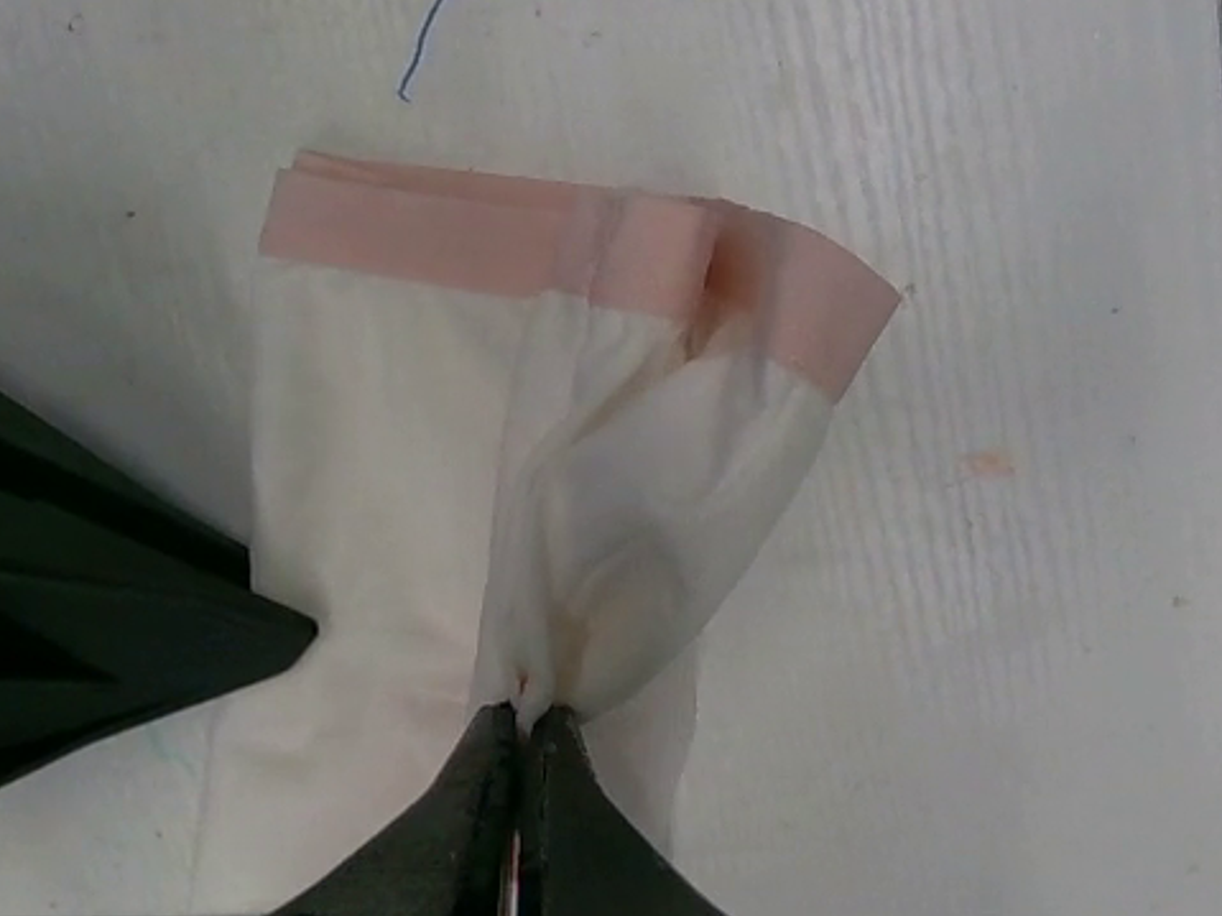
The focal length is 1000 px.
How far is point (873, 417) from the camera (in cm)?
18.8
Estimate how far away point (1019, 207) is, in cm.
17.8
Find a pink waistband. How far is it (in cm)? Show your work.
Location: (501, 236)
Edges: (279, 175), (883, 325)
Span in the image = √((883 - 279)² + (325 - 175)²) = 622 px
Real span ≈ 11.3 cm
Depth = focal length × real span / span in the image = 1000 × 11.3 / 622 = 18.2 cm
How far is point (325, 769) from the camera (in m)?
0.203
